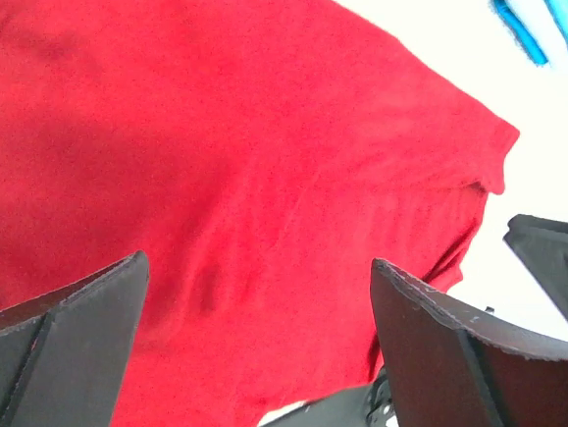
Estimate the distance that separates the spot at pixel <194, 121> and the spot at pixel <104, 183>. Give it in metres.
approximately 0.065 m
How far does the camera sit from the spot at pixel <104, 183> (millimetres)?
approximately 208 mm
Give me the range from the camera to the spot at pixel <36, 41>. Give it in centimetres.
approximately 17.4 cm
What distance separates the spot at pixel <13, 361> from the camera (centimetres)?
approximately 7.1 cm
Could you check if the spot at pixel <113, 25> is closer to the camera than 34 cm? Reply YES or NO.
YES
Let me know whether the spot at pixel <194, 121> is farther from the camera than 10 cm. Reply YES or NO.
YES
